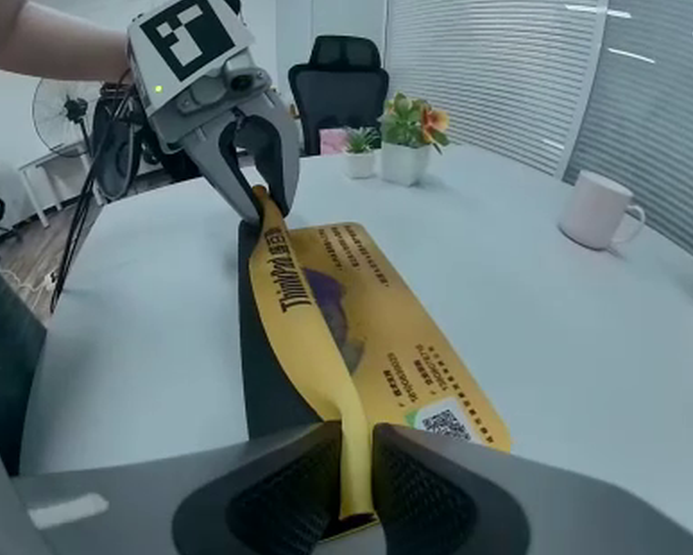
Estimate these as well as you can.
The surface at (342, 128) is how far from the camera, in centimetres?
Depth: 129.2 cm.
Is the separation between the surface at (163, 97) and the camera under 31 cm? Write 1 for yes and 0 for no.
1
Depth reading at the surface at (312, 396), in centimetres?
Around 12.3 cm.
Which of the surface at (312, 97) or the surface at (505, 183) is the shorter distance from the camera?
The surface at (505, 183), by the look of it.
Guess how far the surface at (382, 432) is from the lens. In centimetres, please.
It's about 9.3 cm away.
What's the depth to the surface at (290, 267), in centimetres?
17.8 cm, roughly.
